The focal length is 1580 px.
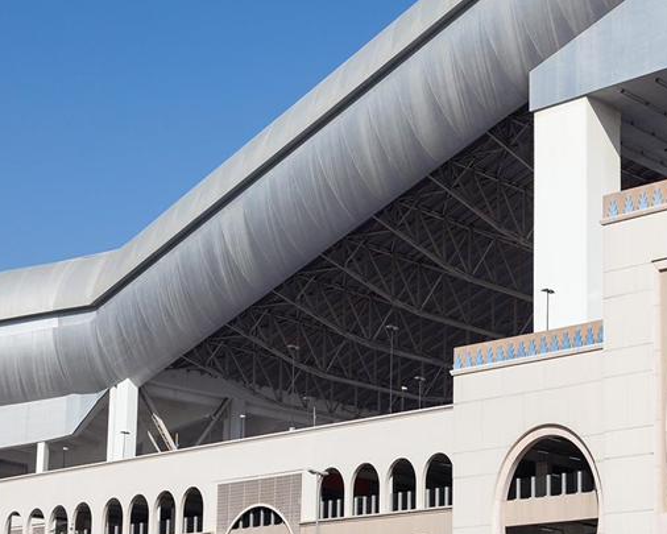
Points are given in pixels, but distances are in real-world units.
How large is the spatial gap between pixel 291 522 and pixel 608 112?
2197cm

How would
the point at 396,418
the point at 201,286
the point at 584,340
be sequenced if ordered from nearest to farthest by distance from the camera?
the point at 584,340 < the point at 396,418 < the point at 201,286

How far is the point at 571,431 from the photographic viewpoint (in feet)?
166

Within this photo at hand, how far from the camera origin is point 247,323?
7558 cm

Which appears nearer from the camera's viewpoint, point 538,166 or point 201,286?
point 538,166

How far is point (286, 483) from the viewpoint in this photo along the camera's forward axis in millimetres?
66017

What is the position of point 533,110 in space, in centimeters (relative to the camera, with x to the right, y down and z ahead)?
(707, -557, 5566)

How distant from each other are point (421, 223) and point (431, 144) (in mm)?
8495

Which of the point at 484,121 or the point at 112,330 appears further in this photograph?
the point at 112,330

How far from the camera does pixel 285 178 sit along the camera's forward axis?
65.7m

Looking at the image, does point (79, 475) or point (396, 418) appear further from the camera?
point (79, 475)

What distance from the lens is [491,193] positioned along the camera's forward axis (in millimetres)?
65385

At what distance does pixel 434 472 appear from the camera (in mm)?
66401

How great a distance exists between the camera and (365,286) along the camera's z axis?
74779 mm

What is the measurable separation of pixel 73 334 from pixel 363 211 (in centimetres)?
2129

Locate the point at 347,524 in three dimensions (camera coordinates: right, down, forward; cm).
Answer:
(56, 1006, 6234)

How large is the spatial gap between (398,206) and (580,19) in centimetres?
1423

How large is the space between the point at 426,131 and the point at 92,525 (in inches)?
1139

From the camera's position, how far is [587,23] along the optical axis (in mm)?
53956

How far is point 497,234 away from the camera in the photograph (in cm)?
7038

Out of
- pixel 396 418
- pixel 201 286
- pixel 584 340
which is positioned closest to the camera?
pixel 584 340

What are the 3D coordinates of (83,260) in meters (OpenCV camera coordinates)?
(-12.41, -0.34, 80.12)

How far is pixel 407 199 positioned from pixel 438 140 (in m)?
5.46
